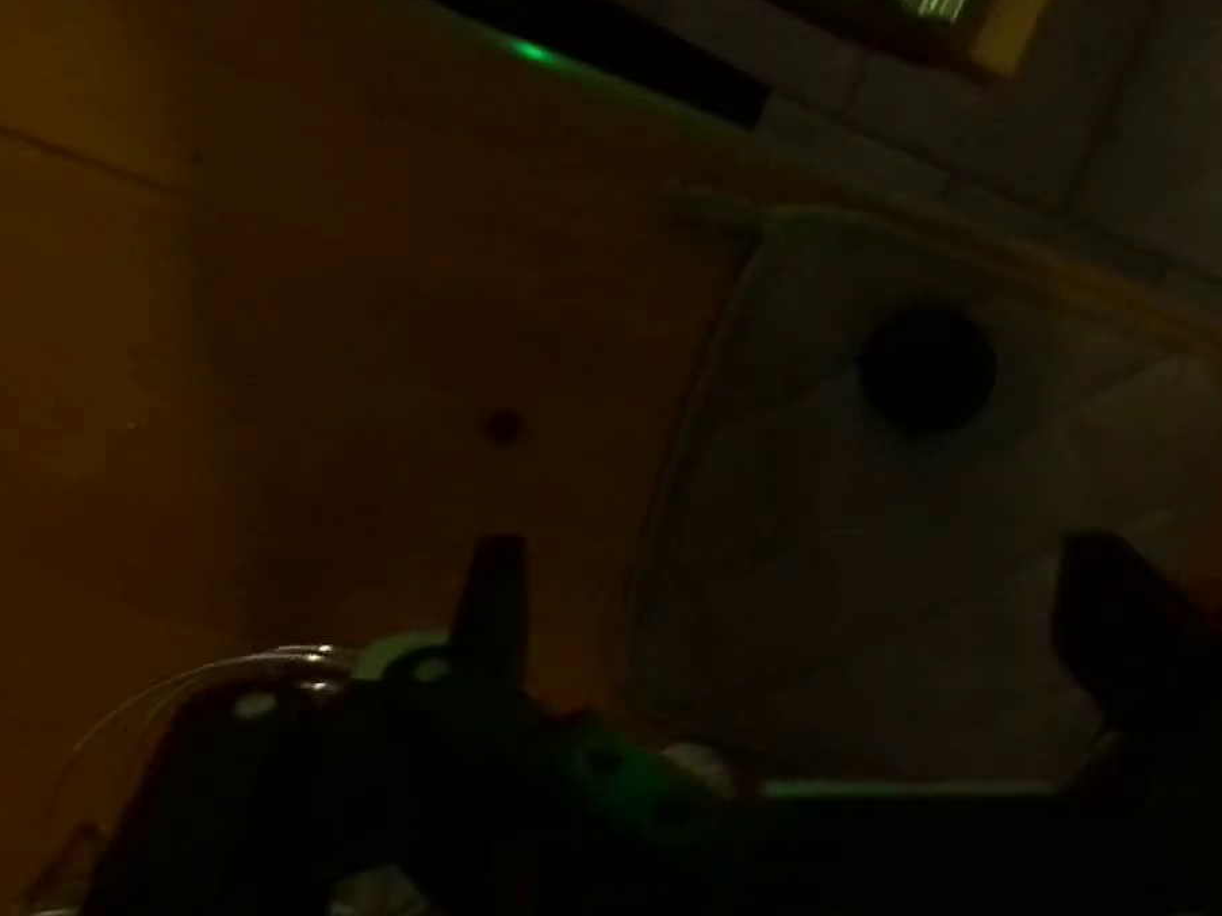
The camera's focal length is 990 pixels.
(1) If one arm comes in from the left edge of the photo and another from the right, which arm is farther from the black lid at pixel <930, 368>, left or right?
Solution: left
(2) Would panning the wrist camera slightly right bring the black lid at pixel <930, 368> nearer the image centre?
Solution: yes
